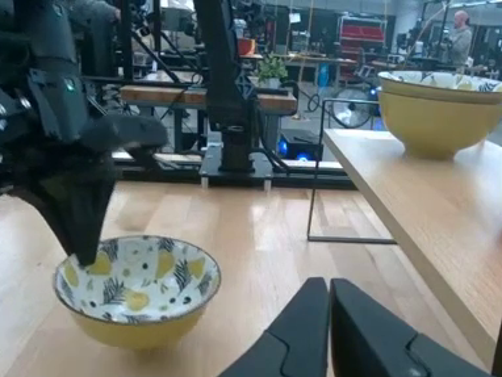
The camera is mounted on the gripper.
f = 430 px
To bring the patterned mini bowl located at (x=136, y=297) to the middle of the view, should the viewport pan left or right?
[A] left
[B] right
[A]
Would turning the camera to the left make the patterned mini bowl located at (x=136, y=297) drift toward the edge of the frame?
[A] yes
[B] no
[B]
